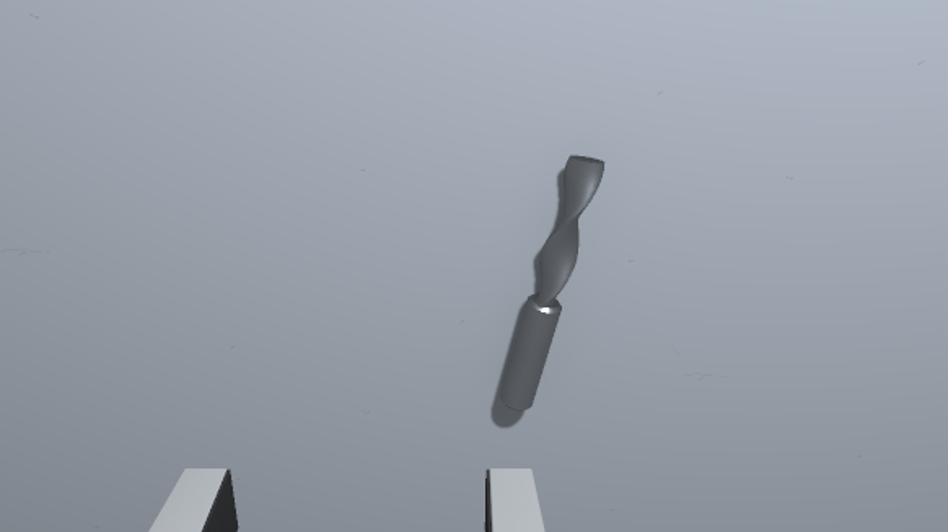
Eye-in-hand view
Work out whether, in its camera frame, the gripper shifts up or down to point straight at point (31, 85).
Up
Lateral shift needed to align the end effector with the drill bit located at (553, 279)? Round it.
Right 2 inches
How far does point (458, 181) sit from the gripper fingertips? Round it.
4 inches
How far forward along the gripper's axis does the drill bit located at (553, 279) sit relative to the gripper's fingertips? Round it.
3 inches
